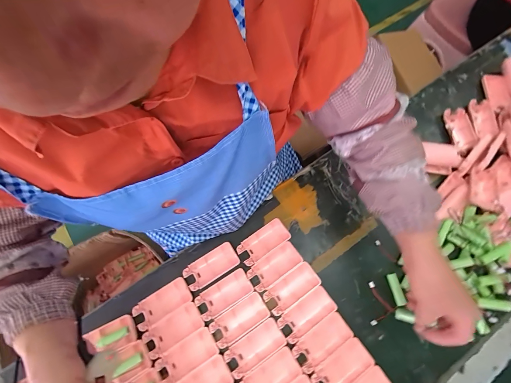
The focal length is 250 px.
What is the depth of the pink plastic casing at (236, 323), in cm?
40.6
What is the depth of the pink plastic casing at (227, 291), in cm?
41.1
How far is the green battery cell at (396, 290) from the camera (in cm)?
41.4
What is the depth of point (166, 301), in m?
0.41
